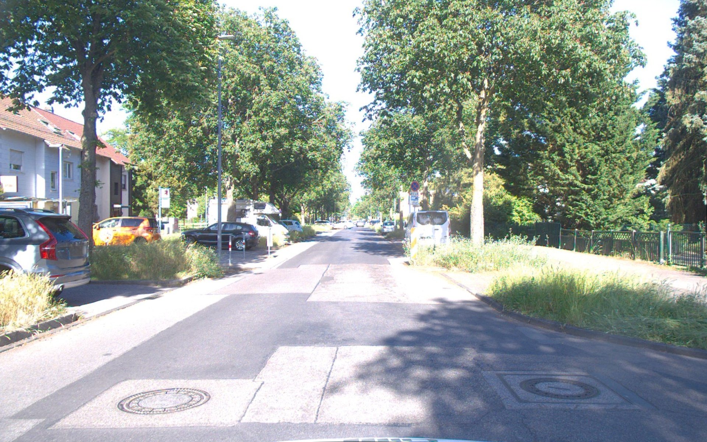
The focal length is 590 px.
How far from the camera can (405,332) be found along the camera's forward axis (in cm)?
837

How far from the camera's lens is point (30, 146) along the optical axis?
3881 cm

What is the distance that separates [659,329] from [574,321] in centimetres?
126

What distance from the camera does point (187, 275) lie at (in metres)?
16.0

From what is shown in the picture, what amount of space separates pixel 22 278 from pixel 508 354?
788cm

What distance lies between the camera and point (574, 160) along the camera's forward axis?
86.5ft

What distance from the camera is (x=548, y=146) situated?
27191mm

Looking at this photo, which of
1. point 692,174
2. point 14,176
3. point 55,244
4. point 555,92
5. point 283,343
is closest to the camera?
point 283,343

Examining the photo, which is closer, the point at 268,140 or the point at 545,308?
the point at 545,308

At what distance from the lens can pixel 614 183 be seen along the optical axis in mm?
25488

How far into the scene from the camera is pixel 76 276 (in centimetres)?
1097

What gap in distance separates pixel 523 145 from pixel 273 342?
74.2ft

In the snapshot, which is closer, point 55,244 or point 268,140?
point 55,244

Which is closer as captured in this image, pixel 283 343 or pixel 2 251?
pixel 283 343

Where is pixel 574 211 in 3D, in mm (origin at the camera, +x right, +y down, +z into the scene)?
(9725, -261, 26919)

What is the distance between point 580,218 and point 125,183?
4426cm

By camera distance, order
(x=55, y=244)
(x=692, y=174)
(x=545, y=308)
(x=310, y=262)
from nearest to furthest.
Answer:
(x=545, y=308) < (x=55, y=244) < (x=310, y=262) < (x=692, y=174)

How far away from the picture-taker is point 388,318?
9.50m

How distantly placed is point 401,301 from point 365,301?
29.0 inches

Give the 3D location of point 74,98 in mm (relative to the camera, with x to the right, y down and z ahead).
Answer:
(-9136, -3632, 19103)

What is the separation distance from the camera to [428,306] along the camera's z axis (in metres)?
11.2

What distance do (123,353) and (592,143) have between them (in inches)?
908

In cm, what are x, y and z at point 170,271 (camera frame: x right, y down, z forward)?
(-503, 137, 1584)
